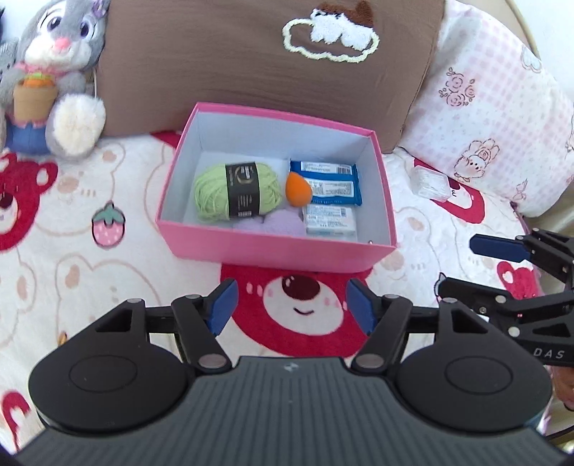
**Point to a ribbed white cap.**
not in this picture

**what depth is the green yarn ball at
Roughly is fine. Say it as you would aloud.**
thirty-five centimetres

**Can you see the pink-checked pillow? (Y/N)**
N

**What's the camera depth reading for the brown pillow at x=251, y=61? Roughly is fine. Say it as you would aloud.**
thirty-seven centimetres

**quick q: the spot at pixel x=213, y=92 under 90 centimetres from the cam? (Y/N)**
Y

